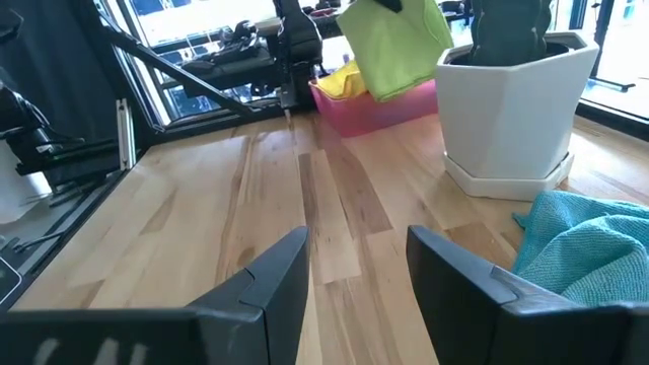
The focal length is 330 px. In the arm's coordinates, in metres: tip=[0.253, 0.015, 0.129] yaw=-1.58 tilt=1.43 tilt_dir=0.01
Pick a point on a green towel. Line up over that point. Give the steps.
Green towel: at (400, 41)
Spot straight below the gripper: below the picture
Error right in the picture ≈ 0.093 m
Error up in the picture ≈ 0.431 m
Picture right, in the arm's axes = (cos(yaw), sin(yaw)) = (cos(-1.58), sin(-1.58)) = (-0.009, -1.000)
Picture up, in the arm's axes = (-sin(yaw), cos(yaw)) = (1.000, -0.009)
Move = error right * picture right + error up * picture up = 0.093 * (-0.009, -1.000) + 0.431 * (1.000, -0.009) = (0.430, -0.097) m
Target = tip + move = (0.253, 0.015) + (0.430, -0.097) = (0.683, -0.082) m
Length of the move = sqrt(0.430^2 + (-0.097)^2) = 0.441 m
Lined up to begin with (within 0.02 m)? 0.441 >= 0.02, so no
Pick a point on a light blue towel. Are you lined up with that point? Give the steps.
Light blue towel: at (582, 254)
Spot straight below the gripper: below the picture
Error right in the picture ≈ 0.149 m
Error up in the picture ≈ 0.091 m
Picture right, in the arm's axes = (cos(yaw), sin(yaw)) = (cos(-1.58), sin(-1.58)) = (-0.009, -1.000)
Picture up, in the arm's axes = (-sin(yaw), cos(yaw)) = (1.000, -0.009)
Move = error right * picture right + error up * picture up = 0.149 * (-0.009, -1.000) + 0.091 * (1.000, -0.009) = (0.090, -0.150) m
Target = tip + move = (0.253, 0.015) + (0.090, -0.150) = (0.343, -0.135) m
Length of the move = sqrt(0.090^2 + (-0.150)^2) = 0.175 m
Lined up (within 0.02 m)? 0.175 >= 0.02, so no
